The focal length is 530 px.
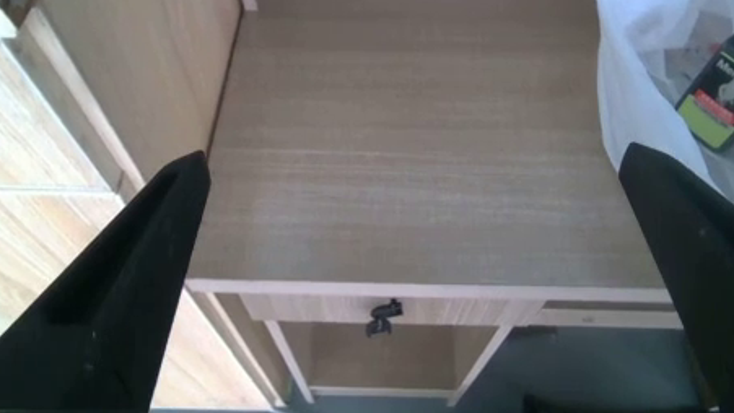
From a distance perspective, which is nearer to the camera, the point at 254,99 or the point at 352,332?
the point at 254,99

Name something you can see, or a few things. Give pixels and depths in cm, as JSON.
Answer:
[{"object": "bag", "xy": [656, 0], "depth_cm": 53.2}]

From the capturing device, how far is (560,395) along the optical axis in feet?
3.63

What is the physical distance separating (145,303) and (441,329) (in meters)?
0.98

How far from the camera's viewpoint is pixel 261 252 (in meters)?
0.46

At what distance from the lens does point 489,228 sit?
472 mm

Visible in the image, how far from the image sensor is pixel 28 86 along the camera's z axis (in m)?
0.27

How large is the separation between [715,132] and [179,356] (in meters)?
0.65

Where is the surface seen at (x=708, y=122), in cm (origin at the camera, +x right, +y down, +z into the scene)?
(31.8, -7.8, 50.7)

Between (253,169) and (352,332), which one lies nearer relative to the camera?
(253,169)

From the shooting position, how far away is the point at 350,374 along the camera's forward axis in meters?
1.00

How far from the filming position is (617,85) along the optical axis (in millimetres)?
455

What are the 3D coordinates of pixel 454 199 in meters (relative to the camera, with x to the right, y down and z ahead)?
(0.077, -0.006, 0.486)

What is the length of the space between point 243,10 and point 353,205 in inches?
11.28

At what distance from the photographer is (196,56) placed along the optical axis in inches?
18.53

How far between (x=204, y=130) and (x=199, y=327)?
219 millimetres

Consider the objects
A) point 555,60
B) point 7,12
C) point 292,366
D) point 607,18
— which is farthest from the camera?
point 292,366

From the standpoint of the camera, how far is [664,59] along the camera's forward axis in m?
0.57
